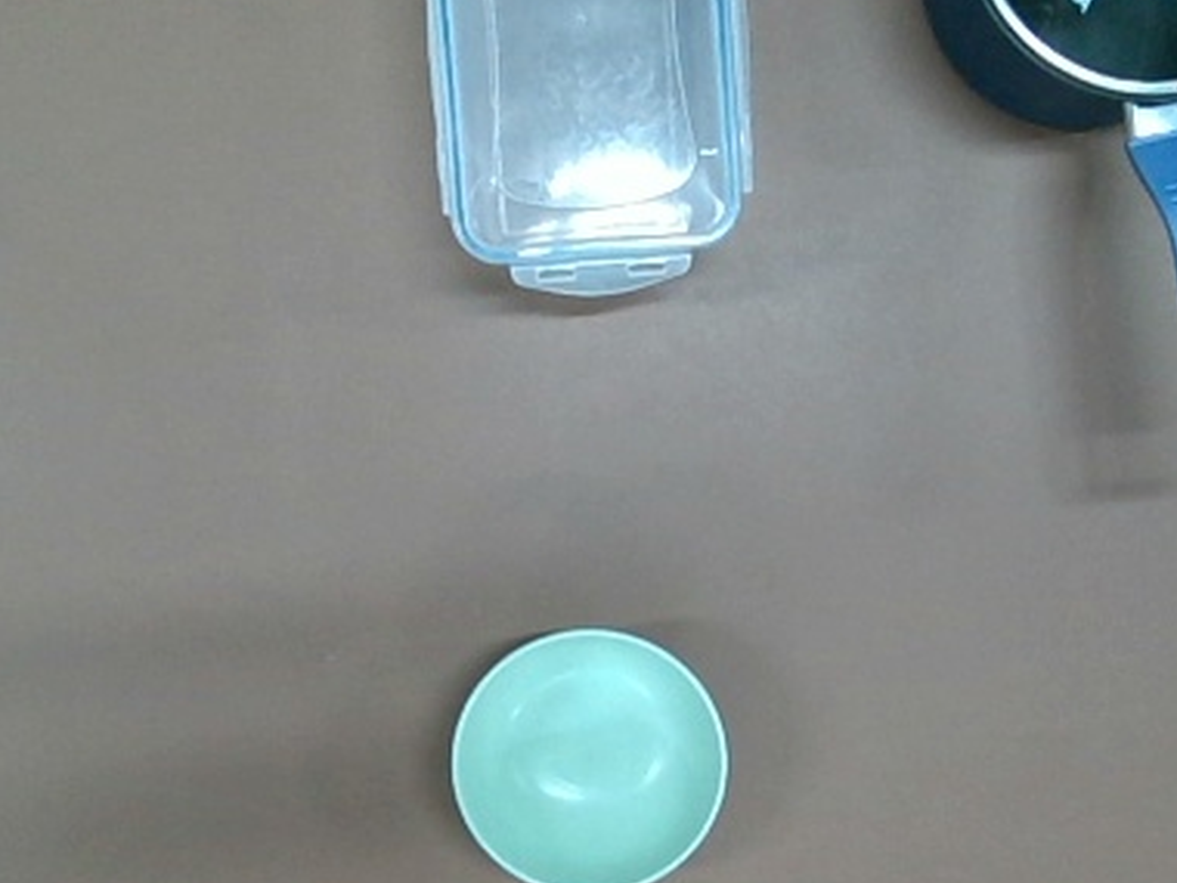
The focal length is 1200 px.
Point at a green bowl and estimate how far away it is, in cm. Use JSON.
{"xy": [593, 738], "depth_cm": 63.1}
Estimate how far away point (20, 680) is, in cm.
62.8
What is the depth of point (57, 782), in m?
0.64
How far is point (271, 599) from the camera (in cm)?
62.5
